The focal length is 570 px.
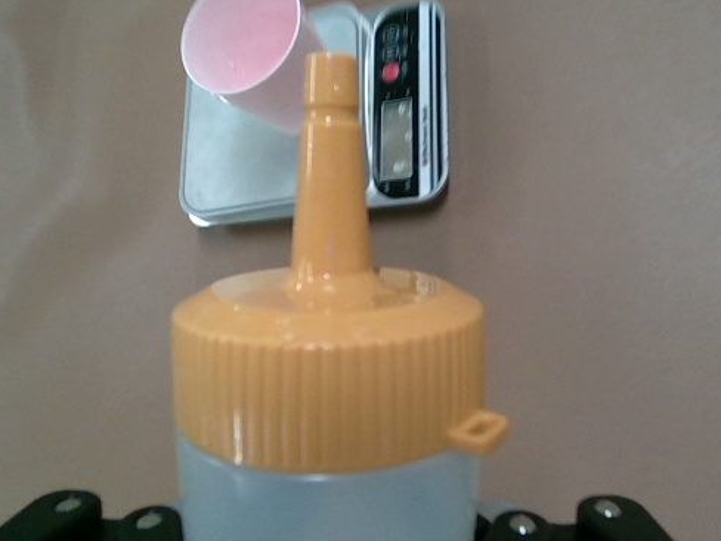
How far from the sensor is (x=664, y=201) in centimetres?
32.2

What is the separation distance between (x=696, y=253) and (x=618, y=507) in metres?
0.26

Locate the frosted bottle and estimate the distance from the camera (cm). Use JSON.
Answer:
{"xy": [330, 509], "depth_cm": 7.9}

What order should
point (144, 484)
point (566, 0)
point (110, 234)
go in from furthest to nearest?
point (110, 234)
point (144, 484)
point (566, 0)

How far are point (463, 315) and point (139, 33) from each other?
0.41 m

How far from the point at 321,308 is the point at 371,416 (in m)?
0.02

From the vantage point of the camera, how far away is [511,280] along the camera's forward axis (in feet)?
1.15

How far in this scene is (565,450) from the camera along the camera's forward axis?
32.0cm

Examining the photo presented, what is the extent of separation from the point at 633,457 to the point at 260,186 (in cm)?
28.4

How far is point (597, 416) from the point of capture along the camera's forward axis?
0.32 meters

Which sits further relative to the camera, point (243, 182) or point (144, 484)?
point (144, 484)

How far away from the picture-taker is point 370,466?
78 millimetres

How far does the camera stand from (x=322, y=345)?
2.98 inches

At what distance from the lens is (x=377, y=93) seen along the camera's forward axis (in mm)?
388

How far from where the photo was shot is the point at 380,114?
384 mm

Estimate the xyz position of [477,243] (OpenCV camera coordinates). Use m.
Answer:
(0.075, -0.018, 0.363)

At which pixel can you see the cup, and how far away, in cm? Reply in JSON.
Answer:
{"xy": [243, 36], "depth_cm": 32.1}

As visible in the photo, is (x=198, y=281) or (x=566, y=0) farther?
(x=198, y=281)

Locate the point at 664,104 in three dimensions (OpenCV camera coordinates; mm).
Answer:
(183, -100, 332)
